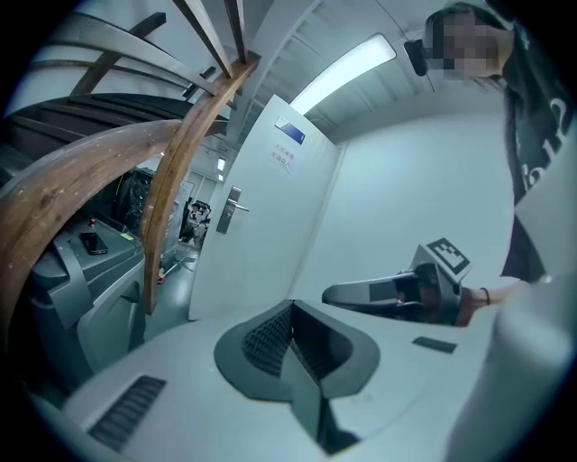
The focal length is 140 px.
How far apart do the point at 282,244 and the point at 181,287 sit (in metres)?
1.31

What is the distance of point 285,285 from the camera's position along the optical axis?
4.309ft

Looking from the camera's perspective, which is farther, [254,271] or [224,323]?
[254,271]

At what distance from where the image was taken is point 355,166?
3.734 ft

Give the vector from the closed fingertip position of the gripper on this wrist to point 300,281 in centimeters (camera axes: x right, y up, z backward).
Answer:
(9.2, -43.0, -118.1)

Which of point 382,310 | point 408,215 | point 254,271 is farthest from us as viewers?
point 254,271

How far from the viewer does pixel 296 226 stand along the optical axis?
1.24 metres

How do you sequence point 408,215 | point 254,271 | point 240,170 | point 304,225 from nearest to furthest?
point 408,215, point 240,170, point 254,271, point 304,225

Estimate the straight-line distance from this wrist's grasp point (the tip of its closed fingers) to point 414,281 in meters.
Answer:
0.12

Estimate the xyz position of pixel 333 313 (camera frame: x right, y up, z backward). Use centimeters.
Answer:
(2.8, -5.3, -7.9)

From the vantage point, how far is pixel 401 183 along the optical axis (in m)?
0.78

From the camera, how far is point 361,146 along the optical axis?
3.721ft

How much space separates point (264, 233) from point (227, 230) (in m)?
0.29

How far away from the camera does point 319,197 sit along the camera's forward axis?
1.31 meters

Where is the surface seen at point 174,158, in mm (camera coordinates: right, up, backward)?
(-741, 471, -651)

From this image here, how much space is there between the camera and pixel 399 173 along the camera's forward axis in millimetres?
800

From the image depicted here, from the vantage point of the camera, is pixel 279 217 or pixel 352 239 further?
pixel 279 217

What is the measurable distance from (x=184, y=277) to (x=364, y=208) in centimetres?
219.4

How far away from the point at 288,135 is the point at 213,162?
3972 millimetres

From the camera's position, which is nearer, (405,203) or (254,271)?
(405,203)

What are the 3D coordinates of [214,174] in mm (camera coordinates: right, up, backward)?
(-2542, 1913, -3999)

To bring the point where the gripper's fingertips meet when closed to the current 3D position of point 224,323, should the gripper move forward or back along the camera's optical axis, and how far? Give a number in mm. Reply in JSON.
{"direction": "back", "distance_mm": 45}

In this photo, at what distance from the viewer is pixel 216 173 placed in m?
4.01

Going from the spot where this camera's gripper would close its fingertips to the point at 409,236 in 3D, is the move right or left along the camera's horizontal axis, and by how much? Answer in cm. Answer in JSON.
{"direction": "right", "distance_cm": 73.1}

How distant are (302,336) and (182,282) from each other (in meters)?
1.92

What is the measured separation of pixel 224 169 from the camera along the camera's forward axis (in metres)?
3.92

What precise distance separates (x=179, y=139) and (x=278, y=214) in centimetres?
90.6
